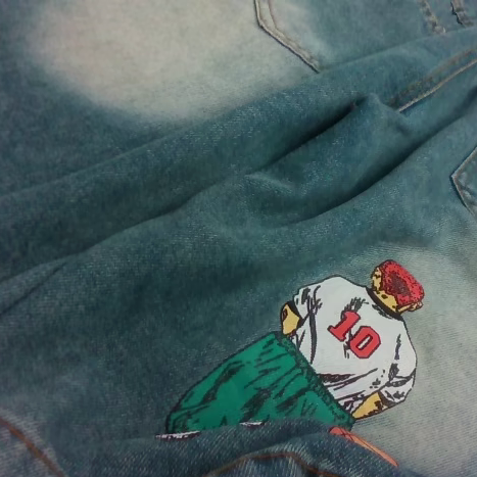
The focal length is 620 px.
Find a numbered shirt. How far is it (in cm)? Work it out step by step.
Position in the image: (352, 341)
Edges: (314, 284), (399, 402)
Apparent size = sqrt((399 - 314)^2 + (402 - 284)^2) = 145 px
True size ≈ 5.7 cm
Distance = focal length * true size / apparent size = 620 * 5.7 / 145 = 24.4 cm
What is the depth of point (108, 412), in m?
0.20
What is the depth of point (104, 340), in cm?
20.2
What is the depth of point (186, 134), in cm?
24.8
